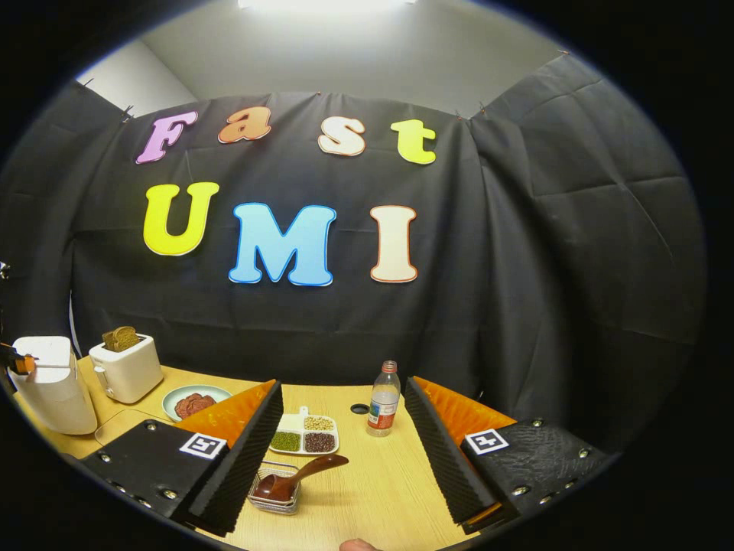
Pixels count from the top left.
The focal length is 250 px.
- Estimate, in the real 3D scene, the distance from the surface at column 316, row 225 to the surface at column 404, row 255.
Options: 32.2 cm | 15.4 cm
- 32.2 cm
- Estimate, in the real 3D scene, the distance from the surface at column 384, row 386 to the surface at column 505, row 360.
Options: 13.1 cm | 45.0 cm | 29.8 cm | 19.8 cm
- 45.0 cm
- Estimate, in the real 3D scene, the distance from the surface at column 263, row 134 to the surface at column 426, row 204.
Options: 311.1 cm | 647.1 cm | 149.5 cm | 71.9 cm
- 71.9 cm
